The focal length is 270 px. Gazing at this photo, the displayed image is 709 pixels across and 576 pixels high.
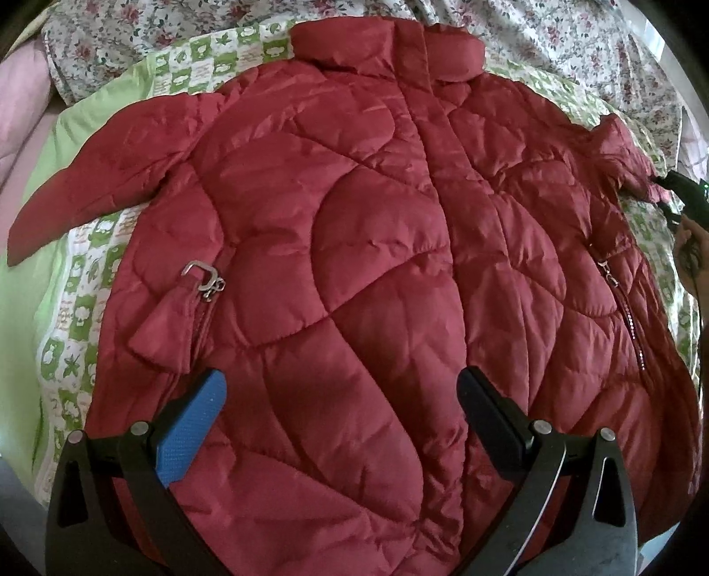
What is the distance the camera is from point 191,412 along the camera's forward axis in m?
0.076

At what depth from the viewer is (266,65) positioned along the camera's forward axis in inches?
10.53

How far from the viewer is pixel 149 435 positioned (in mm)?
58

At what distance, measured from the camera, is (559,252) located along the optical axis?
20.2cm

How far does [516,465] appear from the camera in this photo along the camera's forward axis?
5.7 centimetres
